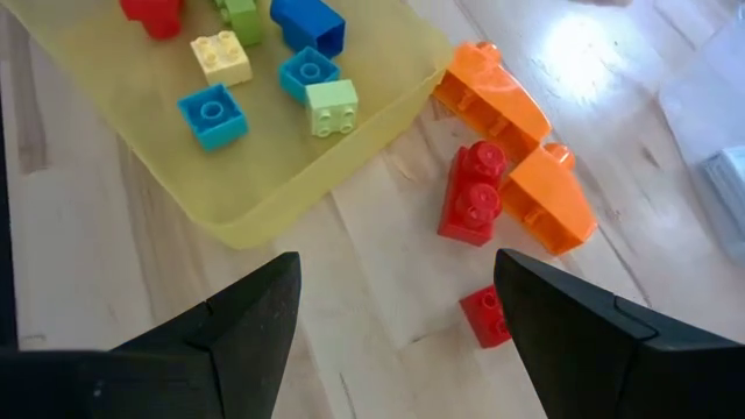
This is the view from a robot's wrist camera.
**Would you say the small red square plastic brick at pixel <480, 304> is left or right of the gripper?
a: left
b: right**
b

**As viewed from the wrist camera, by how much is the small red square plastic brick at pixel <480, 304> above or below the gripper's line?
a: down 0.075 meters
b: up 0.075 meters**
a

